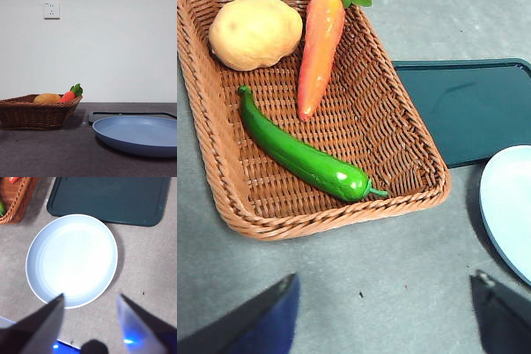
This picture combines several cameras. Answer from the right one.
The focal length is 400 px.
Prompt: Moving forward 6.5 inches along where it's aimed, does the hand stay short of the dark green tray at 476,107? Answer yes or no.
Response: yes

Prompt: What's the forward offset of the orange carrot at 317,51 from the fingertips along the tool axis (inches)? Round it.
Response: 13

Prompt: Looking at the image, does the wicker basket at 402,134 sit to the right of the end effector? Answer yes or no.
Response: yes

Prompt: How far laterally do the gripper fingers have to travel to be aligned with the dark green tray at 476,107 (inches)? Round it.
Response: right 4

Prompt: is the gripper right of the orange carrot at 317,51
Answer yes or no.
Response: yes

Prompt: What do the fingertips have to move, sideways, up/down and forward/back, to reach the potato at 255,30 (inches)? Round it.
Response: left 5, up 4, forward 11

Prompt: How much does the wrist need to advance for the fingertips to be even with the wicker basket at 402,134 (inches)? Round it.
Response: 11

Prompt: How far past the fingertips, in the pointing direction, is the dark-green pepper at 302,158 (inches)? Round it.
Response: 9

